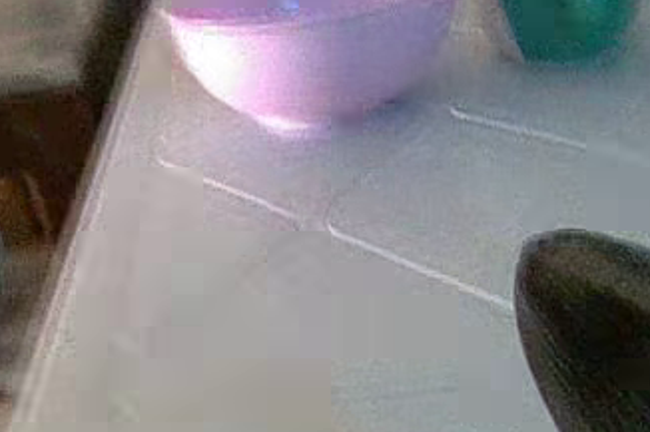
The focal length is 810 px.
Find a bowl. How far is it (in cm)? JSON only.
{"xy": [312, 32], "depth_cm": 32.1}
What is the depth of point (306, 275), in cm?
27.3
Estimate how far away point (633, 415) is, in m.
0.08
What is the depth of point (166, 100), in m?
0.45
